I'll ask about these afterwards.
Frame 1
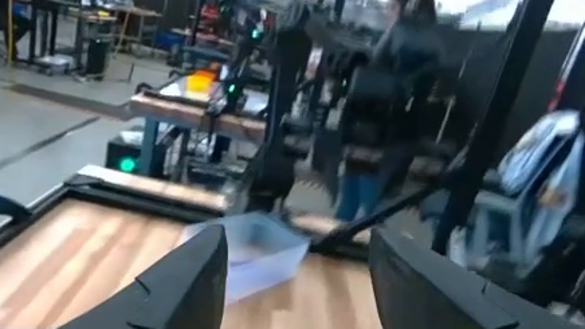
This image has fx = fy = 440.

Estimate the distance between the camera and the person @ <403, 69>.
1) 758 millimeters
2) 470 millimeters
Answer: 2
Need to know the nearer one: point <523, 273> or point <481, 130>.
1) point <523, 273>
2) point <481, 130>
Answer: 2
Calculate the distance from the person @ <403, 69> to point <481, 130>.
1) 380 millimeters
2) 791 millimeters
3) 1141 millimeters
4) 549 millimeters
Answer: 1
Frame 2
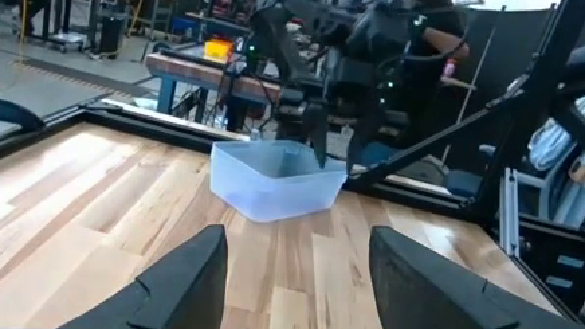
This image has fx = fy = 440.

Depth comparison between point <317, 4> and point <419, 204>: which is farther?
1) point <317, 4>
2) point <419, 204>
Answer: 2
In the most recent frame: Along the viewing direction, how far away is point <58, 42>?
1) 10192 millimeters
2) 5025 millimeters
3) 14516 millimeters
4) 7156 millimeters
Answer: 2
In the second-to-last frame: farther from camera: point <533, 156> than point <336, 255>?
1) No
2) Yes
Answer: 2
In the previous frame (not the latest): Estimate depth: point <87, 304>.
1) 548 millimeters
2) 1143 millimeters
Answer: 1
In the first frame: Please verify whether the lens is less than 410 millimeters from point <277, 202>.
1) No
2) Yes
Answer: 1
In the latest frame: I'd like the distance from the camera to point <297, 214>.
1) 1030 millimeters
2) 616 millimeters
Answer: 2
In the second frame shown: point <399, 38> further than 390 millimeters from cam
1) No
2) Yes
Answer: 2
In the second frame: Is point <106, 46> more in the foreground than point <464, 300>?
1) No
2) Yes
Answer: 1
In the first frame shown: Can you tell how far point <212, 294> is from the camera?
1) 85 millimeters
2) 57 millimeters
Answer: 1
